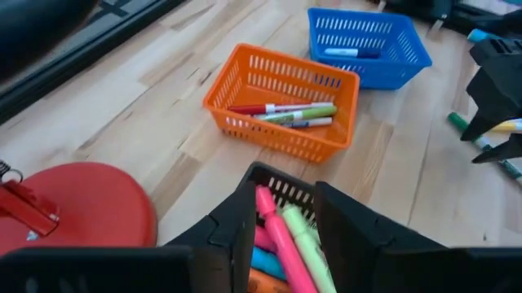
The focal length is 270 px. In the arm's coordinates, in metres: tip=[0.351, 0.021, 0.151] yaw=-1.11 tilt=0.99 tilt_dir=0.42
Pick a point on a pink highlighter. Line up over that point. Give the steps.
Pink highlighter: at (296, 272)
Where the gripper would land: (266, 271)
Error right in the image: about 0.022 m
Error up in the image: about -0.004 m
Image right, in the arm's axes = (cos(yaw), sin(yaw)) = (cos(-1.11), sin(-1.11)) = (0.445, -0.896)
Image up, in the arm's axes = (-sin(yaw), cos(yaw)) = (0.896, 0.445)
Move = error right * image right + error up * image up = 0.022 * (0.445, -0.896) + (-0.004) * (0.896, 0.445) = (0.006, -0.021) m
Target = tip + move = (0.351, 0.021) + (0.006, -0.021) = (0.357, 0.000) m
Length of the move = sqrt(0.006^2 + (-0.021)^2) = 0.022 m
Already lined up (within 0.02 m)? 0.022 >= 0.02, so no
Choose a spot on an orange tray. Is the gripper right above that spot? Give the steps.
Orange tray: at (265, 76)
Where the gripper would land: (266, 271)
Error right in the image: about 0.001 m
Error up in the image: about 0.233 m
Image right, in the arm's axes = (cos(yaw), sin(yaw)) = (cos(-1.11), sin(-1.11)) = (0.445, -0.896)
Image up, in the arm's axes = (-sin(yaw), cos(yaw)) = (0.896, 0.445)
Move = error right * image right + error up * image up = 0.001 * (0.445, -0.896) + 0.233 * (0.896, 0.445) = (0.209, 0.103) m
Target = tip + move = (0.351, 0.021) + (0.209, 0.103) = (0.560, 0.124) m
Length of the move = sqrt(0.209^2 + 0.103^2) = 0.233 m
Lined up (within 0.02 m)? 0.233 >= 0.02, so no
